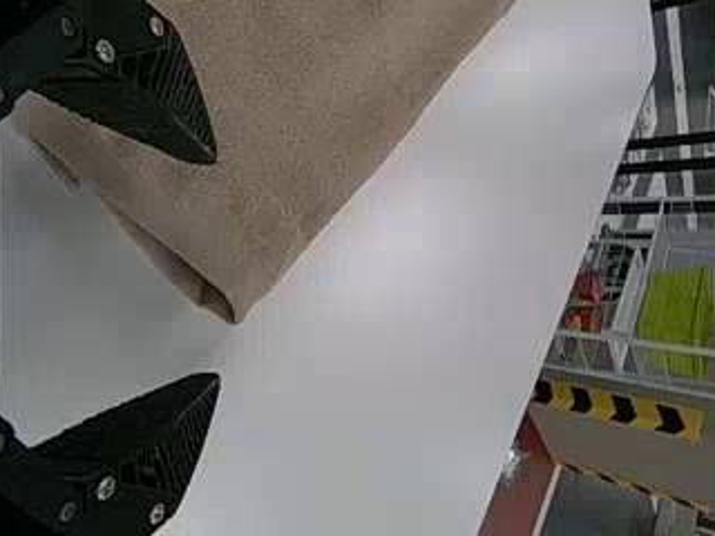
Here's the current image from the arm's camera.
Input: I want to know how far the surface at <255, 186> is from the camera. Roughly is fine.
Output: Maybe 28cm.
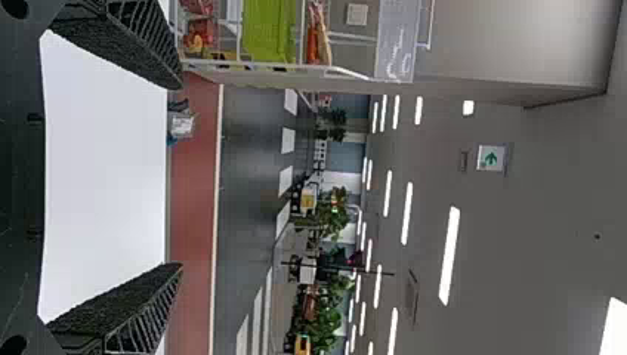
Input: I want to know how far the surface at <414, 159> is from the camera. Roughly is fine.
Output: Maybe 649cm.
